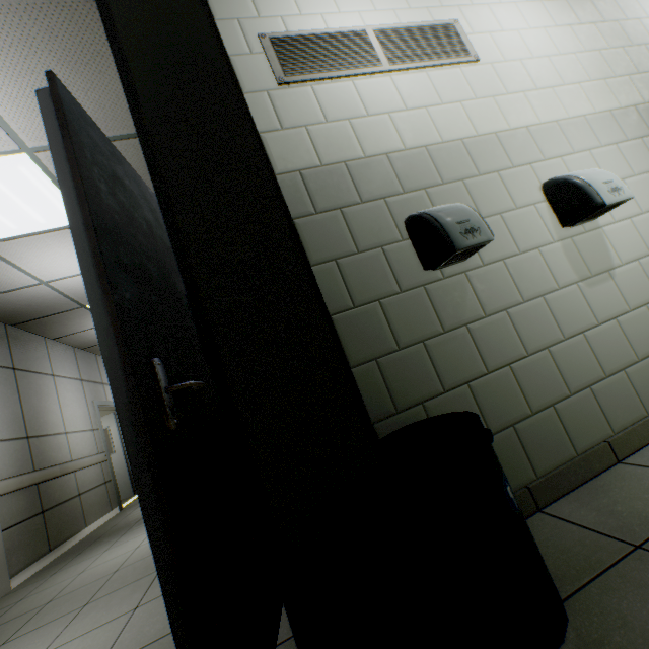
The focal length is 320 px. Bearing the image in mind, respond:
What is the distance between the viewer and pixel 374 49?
190 centimetres

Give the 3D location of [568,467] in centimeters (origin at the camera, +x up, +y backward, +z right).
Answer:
(-65, -147, 110)

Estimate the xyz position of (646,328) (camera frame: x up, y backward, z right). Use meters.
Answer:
(-0.02, -1.79, 1.77)

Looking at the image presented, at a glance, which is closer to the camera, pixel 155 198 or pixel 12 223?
pixel 155 198

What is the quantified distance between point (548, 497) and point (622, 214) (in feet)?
5.72

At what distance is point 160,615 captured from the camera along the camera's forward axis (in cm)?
174

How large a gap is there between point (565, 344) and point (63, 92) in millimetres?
2339

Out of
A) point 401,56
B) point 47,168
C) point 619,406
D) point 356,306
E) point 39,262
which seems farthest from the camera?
point 39,262

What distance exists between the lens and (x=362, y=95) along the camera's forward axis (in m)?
1.82

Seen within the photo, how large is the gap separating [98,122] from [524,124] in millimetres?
3026

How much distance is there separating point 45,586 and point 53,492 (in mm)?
1891

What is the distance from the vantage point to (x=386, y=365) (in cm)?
145

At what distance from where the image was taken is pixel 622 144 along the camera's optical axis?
214 cm

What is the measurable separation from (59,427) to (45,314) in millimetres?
1821

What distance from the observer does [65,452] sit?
5.14 meters

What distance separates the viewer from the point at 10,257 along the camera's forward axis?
3.50m

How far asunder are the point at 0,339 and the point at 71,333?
4.17 ft

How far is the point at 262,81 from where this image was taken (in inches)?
67.5

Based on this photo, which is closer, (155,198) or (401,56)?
(155,198)

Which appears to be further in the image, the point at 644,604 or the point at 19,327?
the point at 19,327

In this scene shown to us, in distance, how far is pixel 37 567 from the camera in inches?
153

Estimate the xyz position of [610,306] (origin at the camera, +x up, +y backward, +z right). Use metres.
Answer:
(0.10, -1.78, 1.57)

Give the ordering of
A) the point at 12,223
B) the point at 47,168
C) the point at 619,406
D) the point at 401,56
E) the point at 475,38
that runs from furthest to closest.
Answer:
the point at 12,223, the point at 47,168, the point at 475,38, the point at 401,56, the point at 619,406
